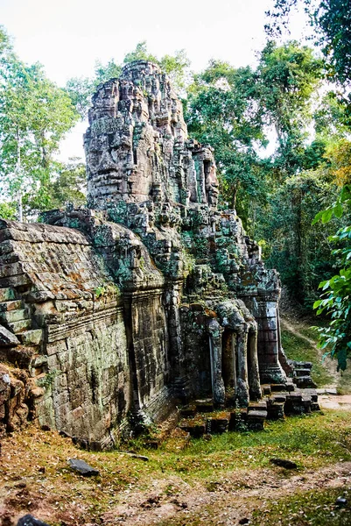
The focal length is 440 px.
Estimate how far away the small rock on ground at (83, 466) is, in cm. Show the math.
Endpoints: (69, 459), (96, 476)
True size ≈ 36.6 cm
Size in pixels = sqrt((96 - 69)^2 + (476 - 459)^2) = 32 px
Distance from the camera = focal length * true size / size in pixels = 440 * 36.6 / 32 = 503.2 cm
